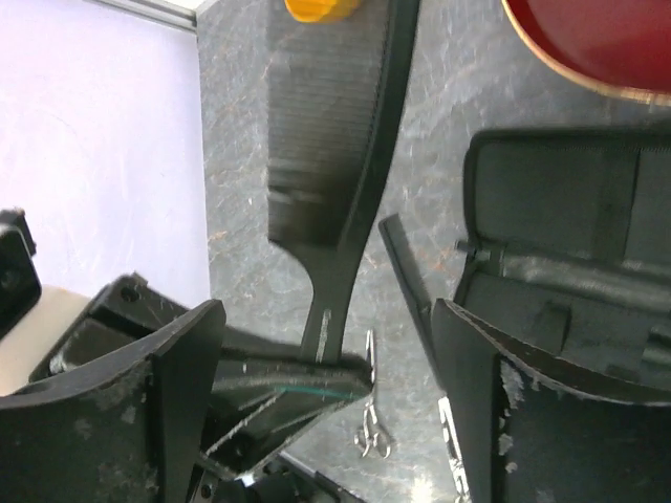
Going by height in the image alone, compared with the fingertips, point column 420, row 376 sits lower.
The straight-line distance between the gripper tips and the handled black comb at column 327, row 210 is 37 mm.
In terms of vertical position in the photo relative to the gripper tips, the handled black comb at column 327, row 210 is further up.
